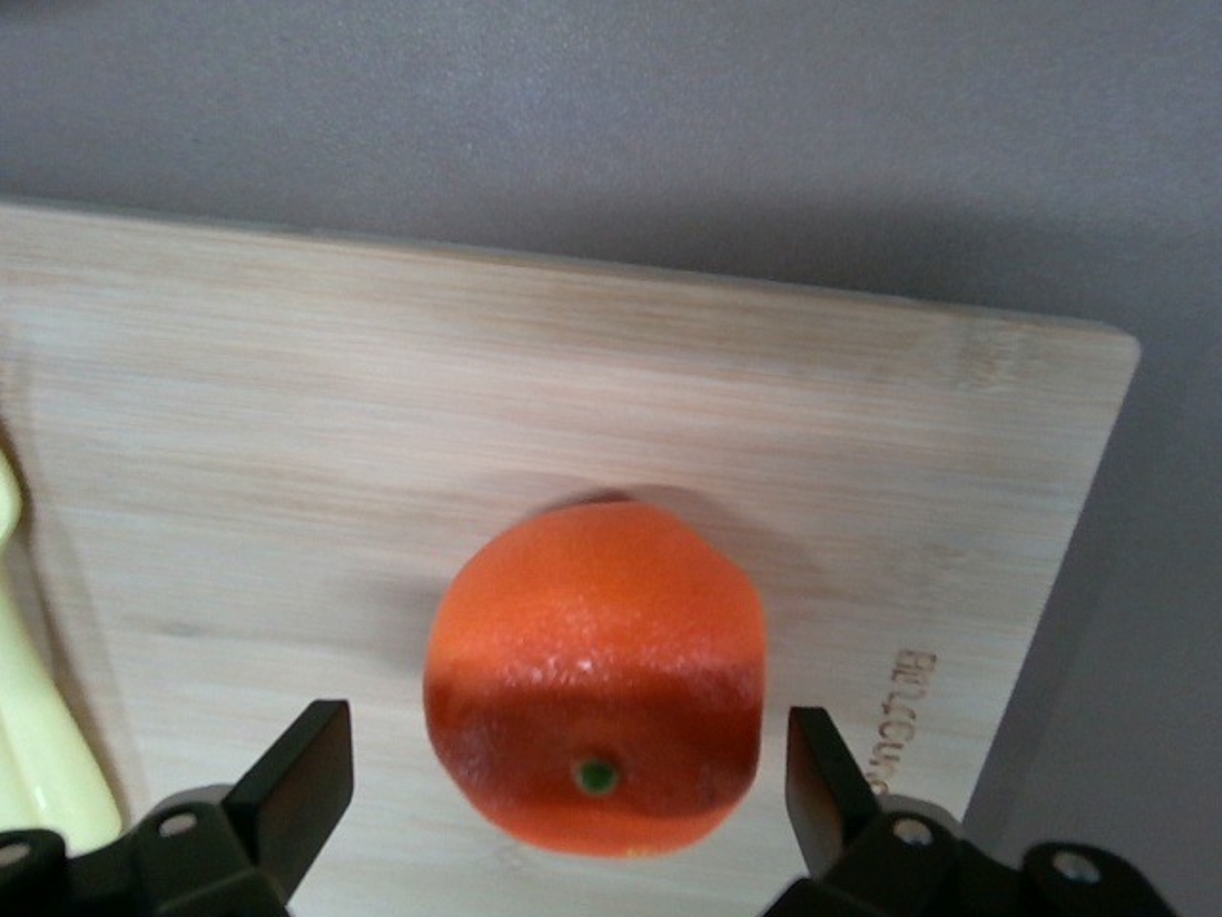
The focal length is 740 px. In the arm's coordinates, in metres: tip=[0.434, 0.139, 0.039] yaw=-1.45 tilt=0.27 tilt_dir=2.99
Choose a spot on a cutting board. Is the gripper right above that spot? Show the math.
Cutting board: at (270, 430)
Spot straight below the gripper: (570, 746)
Offset right in the picture: about -0.073 m
Offset up in the picture: about 0.064 m
Picture right, in the arm's axes = (cos(yaw), sin(yaw)) = (cos(-1.45), sin(-1.45)) = (0.121, -0.993)
Picture up, in the arm's axes = (-sin(yaw), cos(yaw)) = (0.993, 0.121)
Move = offset right * picture right + offset up * picture up = -0.073 * (0.121, -0.993) + 0.064 * (0.993, 0.121) = (0.055, 0.080) m
New position = tip + move = (0.434, 0.139) + (0.055, 0.080) = (0.489, 0.219) m
Length of the move = sqrt(0.055^2 + 0.080^2) = 0.097 m
Lined up (within 0.02 m)? 0.097 >= 0.02, so no
